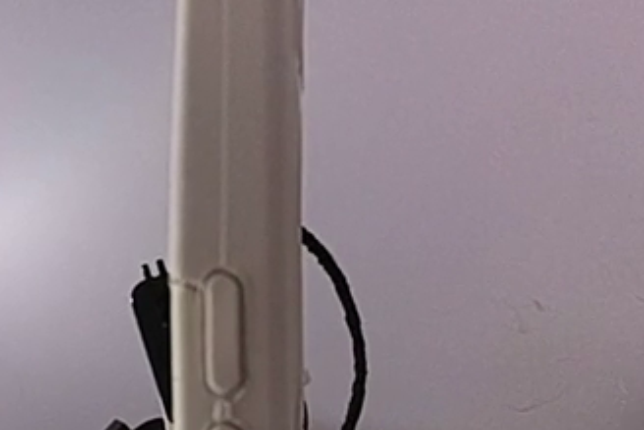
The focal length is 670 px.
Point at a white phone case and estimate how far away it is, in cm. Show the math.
Pixel: (238, 38)
Edges: (171, 242), (299, 242)
Span in the image = 299 − 171 = 128 px
Physical span ≈ 1.3 cm
Depth = focal length × physical span / span in the image = 670 × 1.3 / 128 = 6.8 cm
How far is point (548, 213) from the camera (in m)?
0.63
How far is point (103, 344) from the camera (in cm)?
69.6
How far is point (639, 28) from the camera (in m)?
0.61
